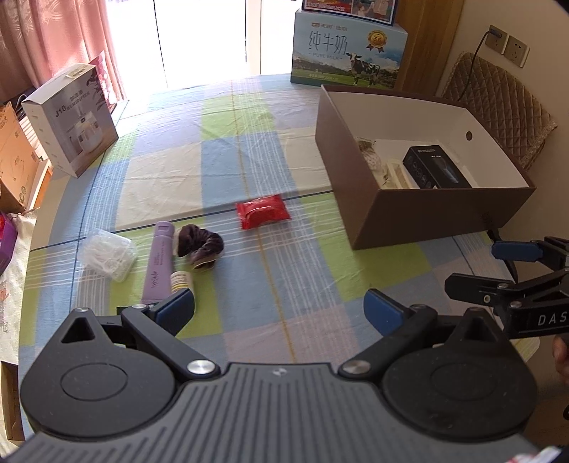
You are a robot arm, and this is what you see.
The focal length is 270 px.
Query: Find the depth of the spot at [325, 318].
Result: approximately 297 millimeters
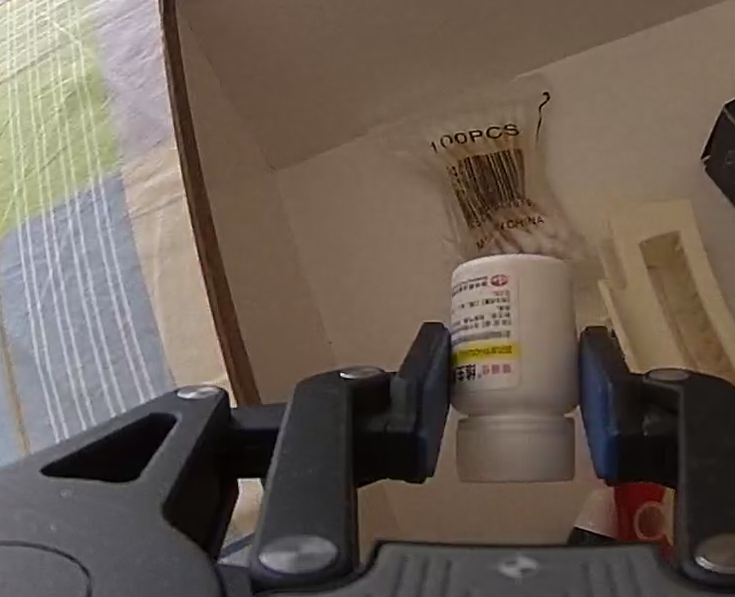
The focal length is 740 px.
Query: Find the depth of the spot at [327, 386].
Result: approximately 104 millimeters
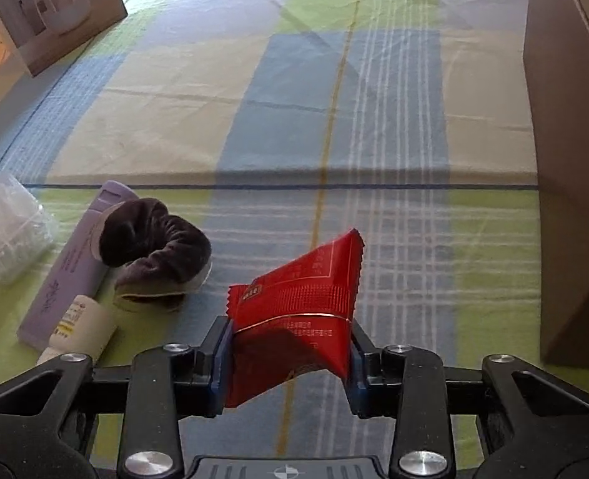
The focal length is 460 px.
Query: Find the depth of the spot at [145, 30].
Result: approximately 444 millimeters
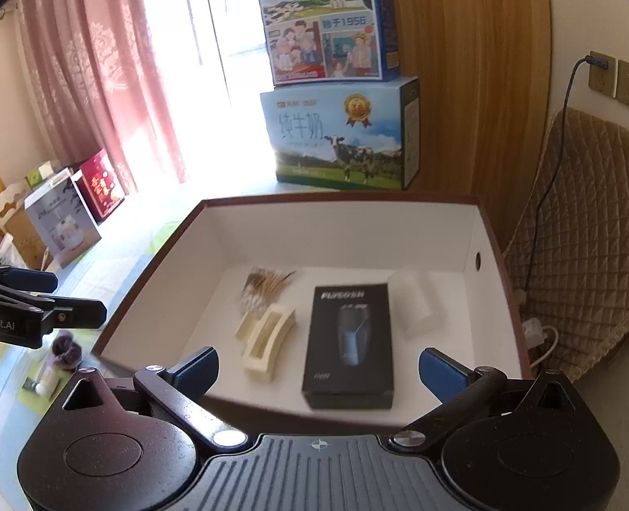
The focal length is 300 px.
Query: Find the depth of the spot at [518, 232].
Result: approximately 659 millimeters
